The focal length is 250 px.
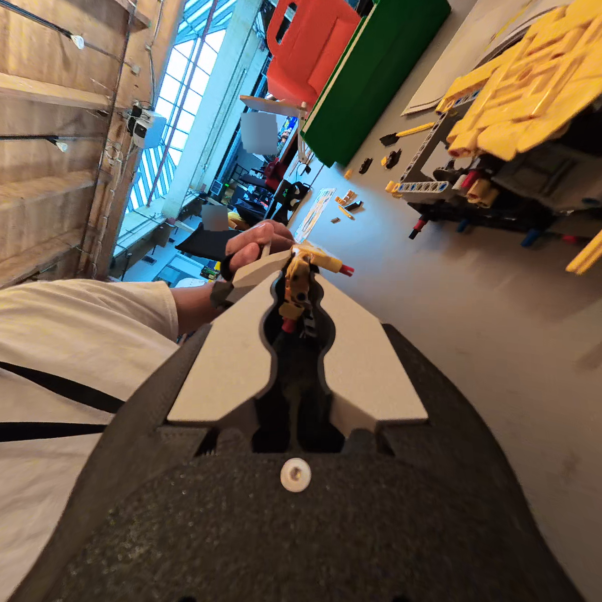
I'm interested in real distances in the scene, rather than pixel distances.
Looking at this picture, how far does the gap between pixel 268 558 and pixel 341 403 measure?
35mm

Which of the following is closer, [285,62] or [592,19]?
[592,19]

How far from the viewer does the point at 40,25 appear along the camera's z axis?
2651 millimetres

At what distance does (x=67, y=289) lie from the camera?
1.167 ft

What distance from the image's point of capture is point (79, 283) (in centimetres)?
37.7

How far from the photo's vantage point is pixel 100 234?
190.02 inches

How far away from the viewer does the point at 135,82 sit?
3933mm

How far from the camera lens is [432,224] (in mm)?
210

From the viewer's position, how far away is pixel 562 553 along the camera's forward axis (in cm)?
8.3

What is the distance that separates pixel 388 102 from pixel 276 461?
0.590 metres

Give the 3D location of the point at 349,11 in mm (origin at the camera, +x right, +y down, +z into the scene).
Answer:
(152, -911, 795)

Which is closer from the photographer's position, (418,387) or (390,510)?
(390,510)

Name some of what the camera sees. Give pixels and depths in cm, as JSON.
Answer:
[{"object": "table", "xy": [456, 325], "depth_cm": 15.1}]

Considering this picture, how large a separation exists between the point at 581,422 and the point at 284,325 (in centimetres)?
12.8

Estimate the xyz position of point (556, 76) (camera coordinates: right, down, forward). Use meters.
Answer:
(0.089, -0.078, 0.088)

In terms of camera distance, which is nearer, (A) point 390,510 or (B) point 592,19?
(A) point 390,510

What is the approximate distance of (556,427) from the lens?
9.7 cm

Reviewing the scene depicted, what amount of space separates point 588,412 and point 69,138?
5.422 meters
